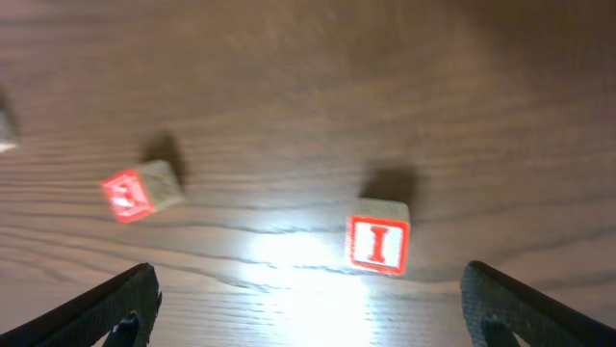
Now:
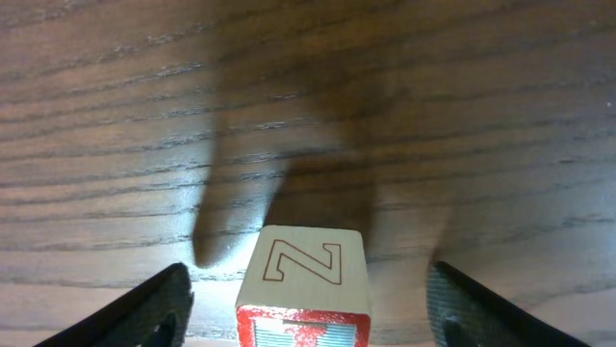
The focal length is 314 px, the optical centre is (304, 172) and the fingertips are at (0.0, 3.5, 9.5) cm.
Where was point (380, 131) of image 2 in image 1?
[417, 151]
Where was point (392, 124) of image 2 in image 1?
[422, 148]
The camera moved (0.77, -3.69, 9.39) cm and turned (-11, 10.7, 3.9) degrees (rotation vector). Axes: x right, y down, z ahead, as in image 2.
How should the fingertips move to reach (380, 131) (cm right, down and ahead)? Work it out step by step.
In image 1: (417, 151)
Lens distortion: small
Corrected for the turn = (417, 151) rotated by (11, -10.7, -3.9) degrees = (353, 86)
Disparity in y = 86 - 131 = -45 px
Pixels from centre = 86 - 172 = -86 px
Depth = (focal length * move down - pixels from centre * move ahead) / disparity = (314 * (-3.69) - (-86) * 9.39) / (-45) = (-1158.66 - (-807.54)) / (-45) = -351.12 / (-45) = 7.8 cm
Right of the camera = (x - centre x) * depth / focal length = (380 - 304) * 7.8 / 314 = 1.9 cm
Down from the camera = (y - centre y) * depth / focal length = (131 - 172) * 7.8 / 314 = -1.0 cm
From the fingertips = (right, down, depth) - fingertips = (1.9, -1.0, 7.8) - (0.0, 3.5, 9.5) = (1.9, -4.5, -1.7) cm
If I closed now, would that point be between the fingertips? no
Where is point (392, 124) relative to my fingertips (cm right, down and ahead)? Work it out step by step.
In image 1: (422, 148)
Lens distortion: small
Corrected for the turn = (422, 148) rotated by (11, -10.7, -3.9) degrees = (358, 82)
Disparity in y = 82 - 124 = -42 px
Pixels from centre = 82 - 172 = -90 px
Depth = (focal length * move down - pixels from centre * move ahead) / disparity = (314 * (-3.69) - (-90) * 9.39) / (-42) = (-1158.66 - (-845.1)) / (-42) = -313.56 / (-42) = 7.5 cm
Right of the camera = (x - centre x) * depth / focal length = (392 - 304) * 7.5 / 314 = 2.1 cm
Down from the camera = (y - centre y) * depth / focal length = (124 - 172) * 7.5 / 314 = -1.1 cm
From the fingertips = (right, down, depth) - fingertips = (2.1, -1.1, 7.5) - (0.0, 3.5, 9.5) = (2.1, -4.6, -2.0) cm
If I closed now, would that point be between the fingertips? no
